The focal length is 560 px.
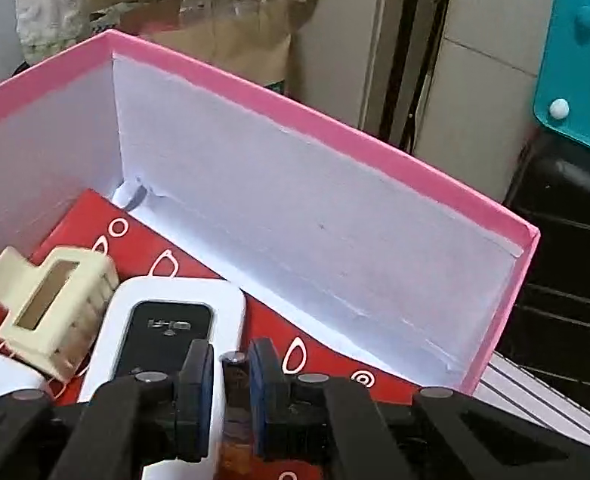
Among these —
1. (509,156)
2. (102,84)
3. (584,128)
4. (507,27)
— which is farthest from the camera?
(509,156)

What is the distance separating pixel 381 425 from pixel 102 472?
0.133 ft

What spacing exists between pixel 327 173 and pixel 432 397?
138 mm

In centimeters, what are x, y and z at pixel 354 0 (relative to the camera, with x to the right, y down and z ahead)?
(13.0, -48.0, 105.9)

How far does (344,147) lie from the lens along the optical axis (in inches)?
8.21

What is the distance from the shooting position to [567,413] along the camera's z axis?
0.843 ft

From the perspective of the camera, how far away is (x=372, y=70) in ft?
3.740

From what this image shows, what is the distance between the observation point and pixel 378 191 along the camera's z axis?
0.690 feet

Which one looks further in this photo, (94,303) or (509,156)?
(509,156)

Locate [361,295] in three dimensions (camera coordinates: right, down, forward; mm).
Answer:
(29, 24, 245)

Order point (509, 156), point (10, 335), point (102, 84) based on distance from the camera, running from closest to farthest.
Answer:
point (10, 335)
point (102, 84)
point (509, 156)

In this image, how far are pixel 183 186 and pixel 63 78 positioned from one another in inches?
3.13

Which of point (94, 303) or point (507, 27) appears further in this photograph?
point (507, 27)

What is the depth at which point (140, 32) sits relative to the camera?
1.009 m

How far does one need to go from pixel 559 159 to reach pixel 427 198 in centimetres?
54.6

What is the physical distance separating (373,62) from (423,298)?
0.990 m

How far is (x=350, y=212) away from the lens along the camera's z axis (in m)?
0.224

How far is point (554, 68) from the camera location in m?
0.619

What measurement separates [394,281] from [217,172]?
0.307 feet

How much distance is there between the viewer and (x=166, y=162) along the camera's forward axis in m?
0.271

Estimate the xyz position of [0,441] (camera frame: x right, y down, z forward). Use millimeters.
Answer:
(-41, 29, 67)

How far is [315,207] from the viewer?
0.233 metres

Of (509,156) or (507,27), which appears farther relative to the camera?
(509,156)
